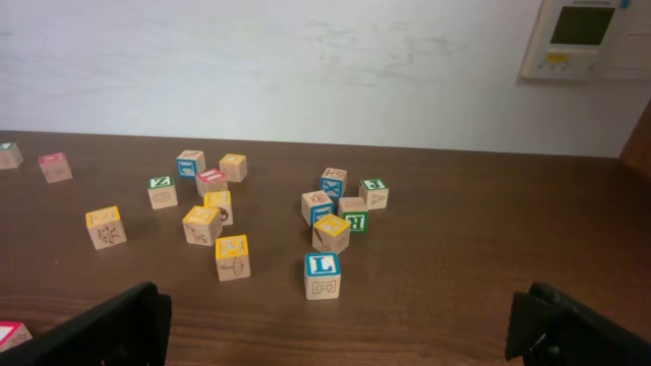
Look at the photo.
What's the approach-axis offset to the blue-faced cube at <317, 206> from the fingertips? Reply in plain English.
The blue-faced cube at <317, 206>: 28.0cm.
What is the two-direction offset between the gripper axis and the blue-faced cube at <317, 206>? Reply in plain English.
Move the gripper 0.8cm to the left and 12.3cm down.
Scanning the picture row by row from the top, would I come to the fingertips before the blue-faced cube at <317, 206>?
No.
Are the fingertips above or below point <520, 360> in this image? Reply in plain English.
In the image, the fingertips are above point <520, 360>.
